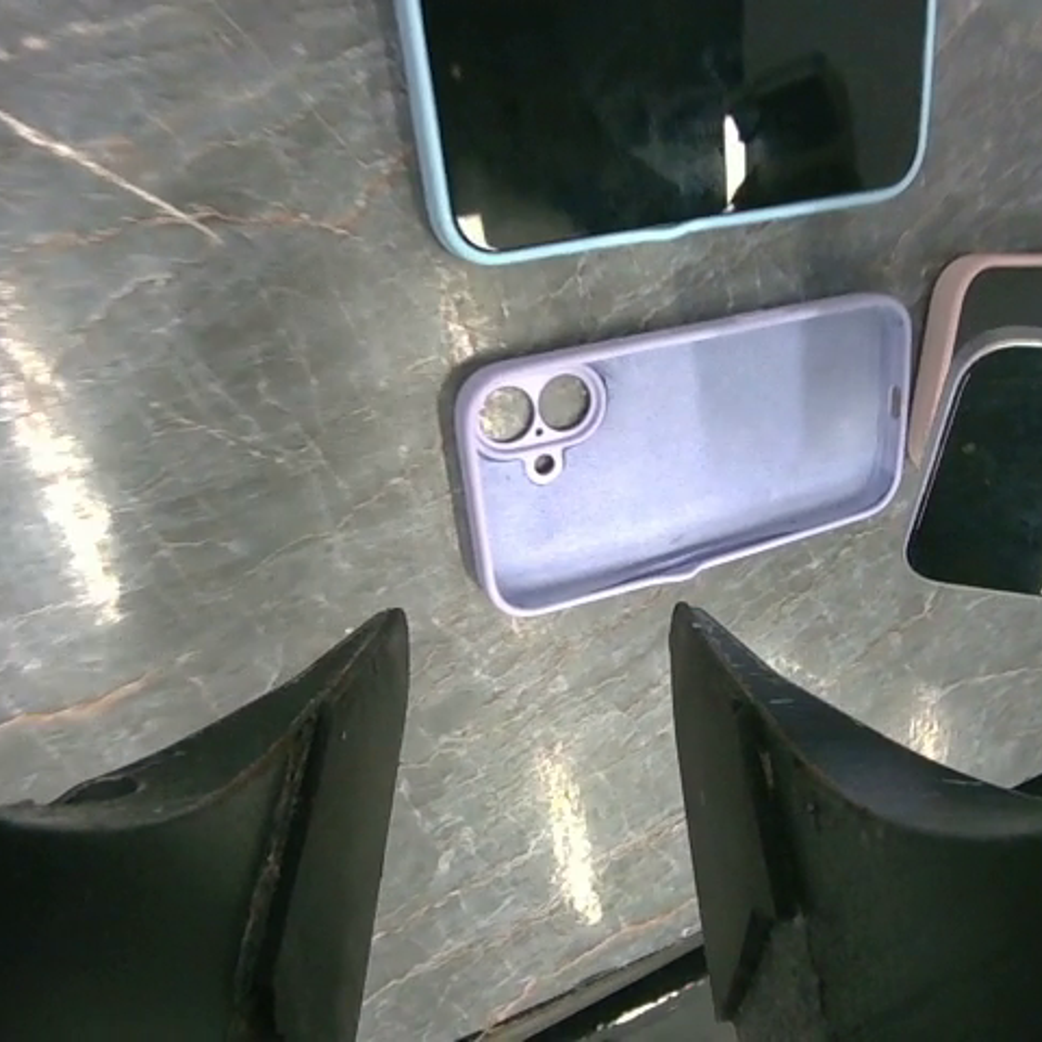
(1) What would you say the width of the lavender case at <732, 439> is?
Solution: approx. 3.0 inches
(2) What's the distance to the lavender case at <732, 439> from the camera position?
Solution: approx. 10.6 inches
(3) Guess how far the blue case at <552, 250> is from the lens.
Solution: approx. 8.7 inches
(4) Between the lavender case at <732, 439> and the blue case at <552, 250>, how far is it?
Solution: approx. 3.5 inches
